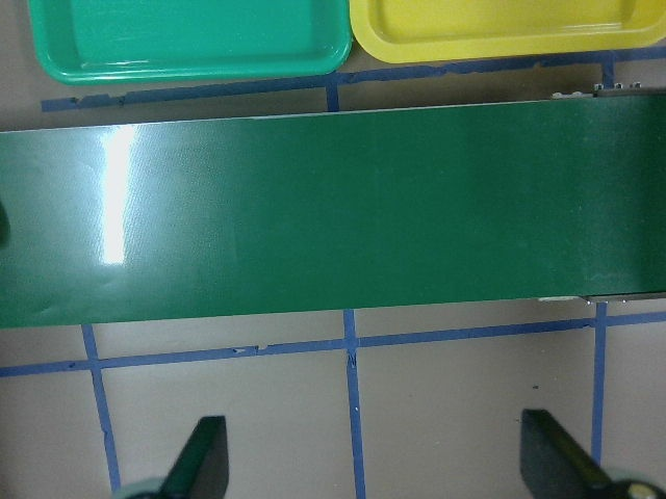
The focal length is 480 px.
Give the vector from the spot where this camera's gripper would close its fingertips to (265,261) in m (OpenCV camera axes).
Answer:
(-0.067, -0.048, 0.209)

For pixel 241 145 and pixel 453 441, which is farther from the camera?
pixel 453 441

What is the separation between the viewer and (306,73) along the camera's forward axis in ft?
1.261

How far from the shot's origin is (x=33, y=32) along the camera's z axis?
37.8 cm

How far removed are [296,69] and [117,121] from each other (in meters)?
0.164

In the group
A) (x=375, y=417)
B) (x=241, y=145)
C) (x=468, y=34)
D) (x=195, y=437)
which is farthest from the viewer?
(x=375, y=417)

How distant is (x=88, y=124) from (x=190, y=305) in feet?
0.614

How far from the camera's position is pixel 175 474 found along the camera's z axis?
11.2 cm

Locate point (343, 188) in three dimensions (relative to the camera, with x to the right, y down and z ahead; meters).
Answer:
(0.004, -0.043, 0.359)

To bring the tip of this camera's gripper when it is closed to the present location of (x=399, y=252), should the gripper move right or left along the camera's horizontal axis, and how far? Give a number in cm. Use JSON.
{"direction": "right", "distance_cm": 3.5}

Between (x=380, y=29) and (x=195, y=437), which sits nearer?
(x=195, y=437)

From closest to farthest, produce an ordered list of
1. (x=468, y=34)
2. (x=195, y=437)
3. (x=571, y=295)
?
1. (x=195, y=437)
2. (x=571, y=295)
3. (x=468, y=34)

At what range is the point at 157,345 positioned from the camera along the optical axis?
0.456 m

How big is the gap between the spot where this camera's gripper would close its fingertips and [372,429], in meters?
0.341

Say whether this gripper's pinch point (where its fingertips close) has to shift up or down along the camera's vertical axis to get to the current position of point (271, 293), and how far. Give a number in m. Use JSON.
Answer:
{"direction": "up", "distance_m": 0.023}

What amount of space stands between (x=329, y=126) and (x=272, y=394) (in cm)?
26.6

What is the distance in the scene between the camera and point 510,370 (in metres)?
0.466

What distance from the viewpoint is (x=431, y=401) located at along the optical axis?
1.546ft

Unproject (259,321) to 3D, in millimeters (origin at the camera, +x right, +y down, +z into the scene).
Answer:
(-75, 71, 452)

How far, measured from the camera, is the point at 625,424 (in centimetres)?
48.0

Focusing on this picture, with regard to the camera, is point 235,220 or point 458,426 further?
point 458,426

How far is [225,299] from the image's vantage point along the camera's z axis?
37.3 centimetres

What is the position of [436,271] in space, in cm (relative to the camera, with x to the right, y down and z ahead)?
(7.5, 2.0, 37.0)

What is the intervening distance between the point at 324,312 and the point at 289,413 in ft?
0.361

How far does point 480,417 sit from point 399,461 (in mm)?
93

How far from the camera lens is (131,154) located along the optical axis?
35.4 cm

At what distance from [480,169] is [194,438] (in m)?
0.290
